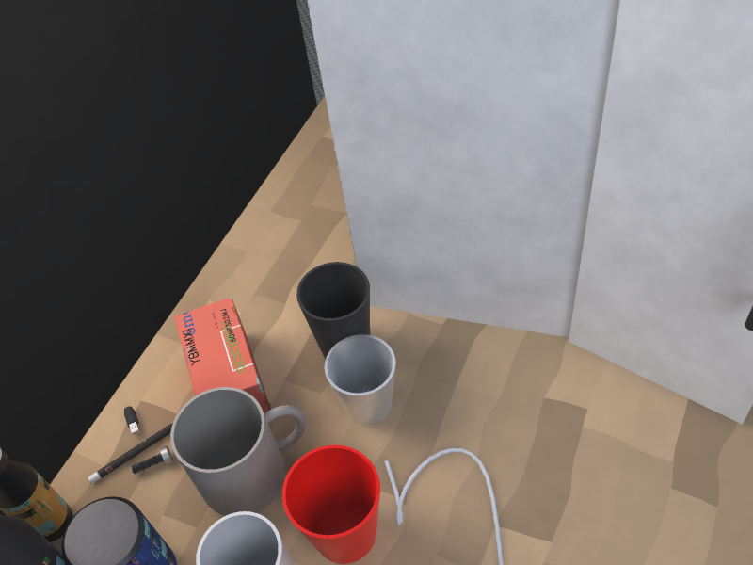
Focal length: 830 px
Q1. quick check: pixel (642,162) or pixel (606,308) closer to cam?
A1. pixel (642,162)

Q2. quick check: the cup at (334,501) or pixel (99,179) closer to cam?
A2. the cup at (334,501)

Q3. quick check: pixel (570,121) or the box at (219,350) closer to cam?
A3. pixel (570,121)

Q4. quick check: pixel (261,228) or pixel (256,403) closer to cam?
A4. pixel (256,403)

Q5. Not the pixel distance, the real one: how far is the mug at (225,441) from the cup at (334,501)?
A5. about 14.2 cm

